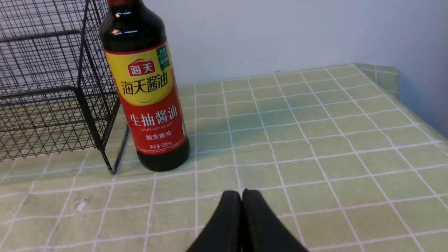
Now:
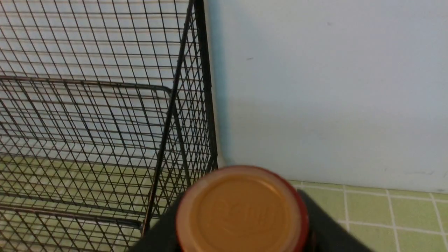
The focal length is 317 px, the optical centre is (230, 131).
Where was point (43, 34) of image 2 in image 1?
out of view
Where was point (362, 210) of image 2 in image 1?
[231, 86]
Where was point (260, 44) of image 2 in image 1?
out of view
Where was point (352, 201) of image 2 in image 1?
[226, 84]
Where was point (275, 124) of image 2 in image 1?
hidden
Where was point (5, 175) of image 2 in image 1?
out of view
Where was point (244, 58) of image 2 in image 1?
out of view
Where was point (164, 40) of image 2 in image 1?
out of view
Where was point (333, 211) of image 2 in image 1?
[214, 90]
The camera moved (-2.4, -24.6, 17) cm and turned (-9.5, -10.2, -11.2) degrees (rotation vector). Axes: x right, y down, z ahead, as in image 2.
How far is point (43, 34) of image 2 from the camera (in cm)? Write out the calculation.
In image 1: out of view, so can't triangulate
Depth ≈ 30.3 cm
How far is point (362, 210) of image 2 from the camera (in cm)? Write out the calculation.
In image 1: (231, 86)
Lens distortion: small
Without the rotation = (231, 86) rotated by (9.5, 10.2, 11.2) degrees = (304, 36)
Shift in y = 36 − 210 = -174 px
Pixels from centre = 36 − 131 = -95 px
Depth = (focal length × move down − pixels from centre × move ahead) / shift = (317 × (-24.6) − (-95) × 17) / (-174) = (-7798.2 − (-1615)) / (-174) = -6183.2 / (-174) = 35.5 cm
